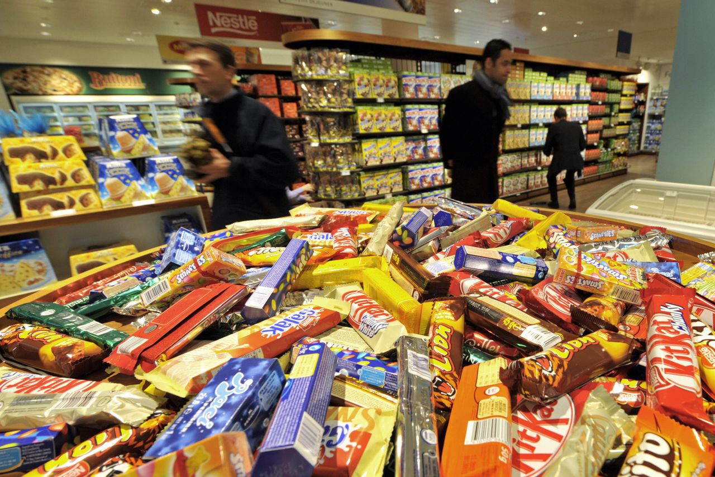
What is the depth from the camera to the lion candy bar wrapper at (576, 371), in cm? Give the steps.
Edge pixels: (508, 389), (636, 341)
True size across the view: about 23.5 cm
Size in pixels = sqrt((636 - 508)^2 + (389 - 341)^2) = 137 px
Focal length: about 340 px
Distance = focal length * true size / size in pixels = 340 * 23.5 / 137 = 58.3 cm
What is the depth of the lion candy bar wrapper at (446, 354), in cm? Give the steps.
Edge pixels: (448, 299), (442, 409)
True size across the view: about 22.5 cm
Size in pixels = sqrt((448 - 442)^2 + (409 - 299)^2) = 110 px
Distance = focal length * true size / size in pixels = 340 * 22.5 / 110 = 69.5 cm
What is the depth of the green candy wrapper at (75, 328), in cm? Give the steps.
Edge pixels: (16, 306), (124, 339)
True size across the view: about 30.3 cm
Size in pixels = sqrt((124 - 16)^2 + (339 - 306)^2) = 113 px
Distance = focal length * true size / size in pixels = 340 * 30.3 / 113 = 91.2 cm
